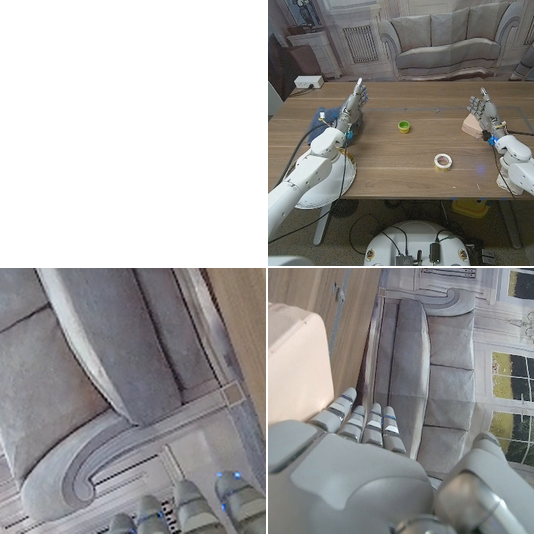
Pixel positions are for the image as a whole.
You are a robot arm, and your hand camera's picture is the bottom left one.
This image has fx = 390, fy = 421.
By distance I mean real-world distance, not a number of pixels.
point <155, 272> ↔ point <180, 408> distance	176 mm
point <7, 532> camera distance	520 mm
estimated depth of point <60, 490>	532 mm
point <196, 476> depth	533 mm
